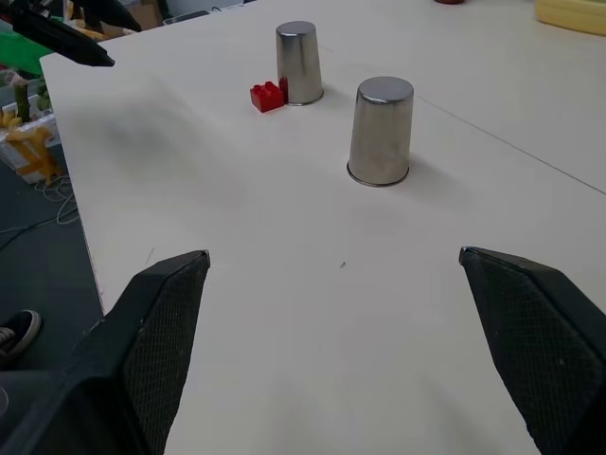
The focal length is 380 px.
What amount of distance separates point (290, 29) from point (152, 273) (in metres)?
0.39

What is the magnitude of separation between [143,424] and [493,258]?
0.267 ft

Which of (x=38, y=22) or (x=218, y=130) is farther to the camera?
(x=218, y=130)

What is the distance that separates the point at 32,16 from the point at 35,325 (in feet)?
3.27

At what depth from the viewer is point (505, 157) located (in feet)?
1.11

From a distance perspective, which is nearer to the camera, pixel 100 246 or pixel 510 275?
pixel 510 275

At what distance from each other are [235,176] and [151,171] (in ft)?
0.30

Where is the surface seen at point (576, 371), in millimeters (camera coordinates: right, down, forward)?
(46, 24, 61)

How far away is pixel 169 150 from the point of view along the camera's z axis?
405 mm

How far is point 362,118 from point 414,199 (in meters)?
0.08

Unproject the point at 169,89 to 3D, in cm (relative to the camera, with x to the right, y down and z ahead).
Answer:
(-17.6, -18.7, 50.6)

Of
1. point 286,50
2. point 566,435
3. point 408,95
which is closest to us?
point 566,435

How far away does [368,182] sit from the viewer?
12.94 inches

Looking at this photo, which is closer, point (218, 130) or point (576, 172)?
point (576, 172)

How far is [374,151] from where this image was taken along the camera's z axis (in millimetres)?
309

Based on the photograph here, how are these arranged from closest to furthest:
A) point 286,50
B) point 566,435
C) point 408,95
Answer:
point 566,435 → point 408,95 → point 286,50

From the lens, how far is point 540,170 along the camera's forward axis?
1.061 ft

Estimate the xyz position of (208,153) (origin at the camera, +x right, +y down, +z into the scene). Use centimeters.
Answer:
(-9.4, -7.8, 39.4)

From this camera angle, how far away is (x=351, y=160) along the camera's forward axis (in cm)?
33.4

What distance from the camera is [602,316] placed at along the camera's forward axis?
64 millimetres

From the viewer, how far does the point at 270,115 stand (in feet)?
1.43

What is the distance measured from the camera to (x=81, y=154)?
0.42 meters
